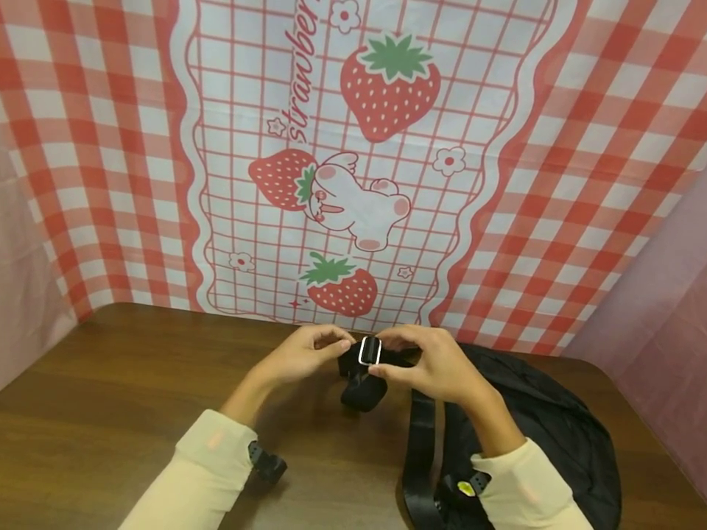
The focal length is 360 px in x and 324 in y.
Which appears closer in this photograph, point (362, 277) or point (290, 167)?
point (290, 167)

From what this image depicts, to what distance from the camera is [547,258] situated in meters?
0.612

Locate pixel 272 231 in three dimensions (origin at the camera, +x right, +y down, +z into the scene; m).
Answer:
(-0.136, -0.062, 0.595)

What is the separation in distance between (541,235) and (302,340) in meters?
0.424

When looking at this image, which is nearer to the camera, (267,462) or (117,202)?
(267,462)

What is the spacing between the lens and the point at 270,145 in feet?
1.683

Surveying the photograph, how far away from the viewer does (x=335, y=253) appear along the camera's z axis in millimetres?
615

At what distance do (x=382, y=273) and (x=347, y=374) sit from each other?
198mm

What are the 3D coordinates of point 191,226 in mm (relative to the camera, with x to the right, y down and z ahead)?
(-276, -73, 601)

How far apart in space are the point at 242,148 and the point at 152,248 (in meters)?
0.283

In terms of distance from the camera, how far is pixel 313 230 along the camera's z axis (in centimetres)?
59.0

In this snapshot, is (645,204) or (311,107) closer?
(311,107)

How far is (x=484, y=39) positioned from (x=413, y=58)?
0.272 feet

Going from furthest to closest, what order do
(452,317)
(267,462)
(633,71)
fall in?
(452,317) > (633,71) > (267,462)

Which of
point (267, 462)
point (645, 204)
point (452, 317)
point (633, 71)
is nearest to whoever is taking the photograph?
point (267, 462)

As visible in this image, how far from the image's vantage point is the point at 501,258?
0.617 meters

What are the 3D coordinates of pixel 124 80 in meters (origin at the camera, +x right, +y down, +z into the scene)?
(-0.310, -0.277, 0.473)

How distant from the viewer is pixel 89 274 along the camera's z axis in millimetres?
638

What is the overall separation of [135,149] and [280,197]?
0.227 meters

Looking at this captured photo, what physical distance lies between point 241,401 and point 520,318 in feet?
1.726

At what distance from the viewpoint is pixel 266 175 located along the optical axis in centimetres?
53.6

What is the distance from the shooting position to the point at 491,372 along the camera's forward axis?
0.611 m

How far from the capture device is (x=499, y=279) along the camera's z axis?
64.1 cm
